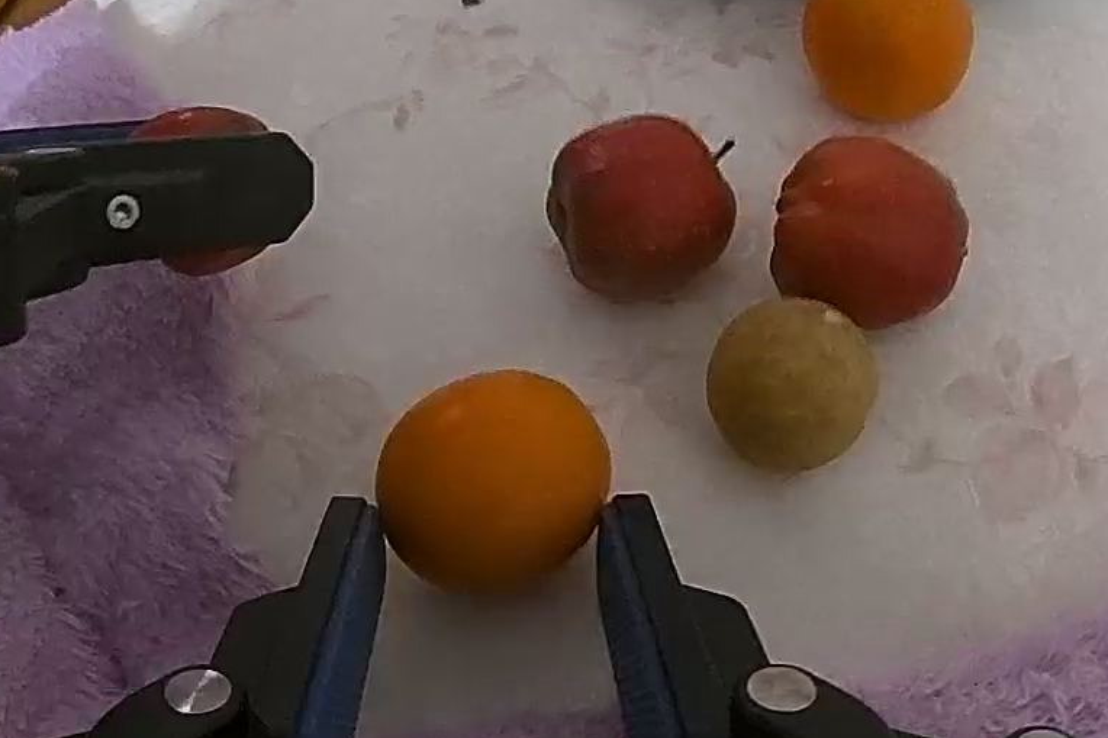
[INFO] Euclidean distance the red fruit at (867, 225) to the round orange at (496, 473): 7 cm
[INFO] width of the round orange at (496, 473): 3 cm
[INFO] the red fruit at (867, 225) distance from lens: 13 cm
